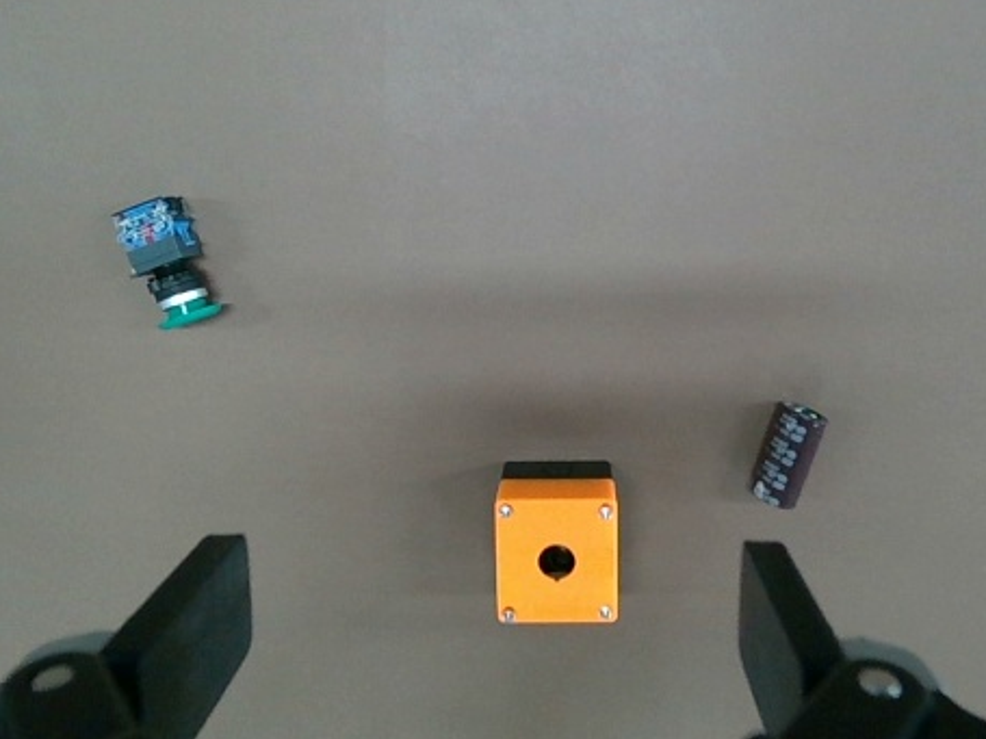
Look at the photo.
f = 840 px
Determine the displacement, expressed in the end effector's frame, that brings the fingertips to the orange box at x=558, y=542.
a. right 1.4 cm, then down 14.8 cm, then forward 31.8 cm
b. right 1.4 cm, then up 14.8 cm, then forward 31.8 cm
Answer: a
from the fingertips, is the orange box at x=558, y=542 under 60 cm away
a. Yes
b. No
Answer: a
